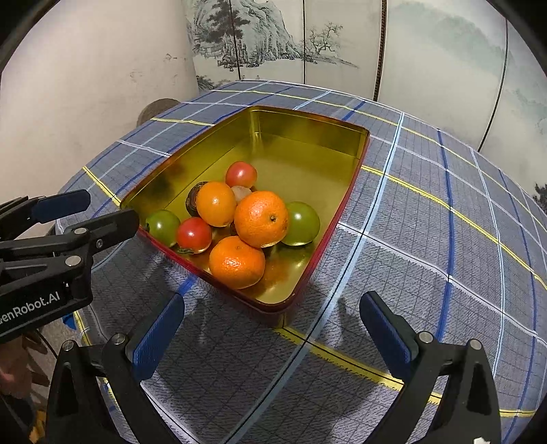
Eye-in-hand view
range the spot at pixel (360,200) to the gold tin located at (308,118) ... 13 centimetres
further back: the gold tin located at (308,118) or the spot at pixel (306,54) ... the spot at pixel (306,54)
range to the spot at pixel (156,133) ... 36 centimetres
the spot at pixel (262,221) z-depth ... 13 centimetres
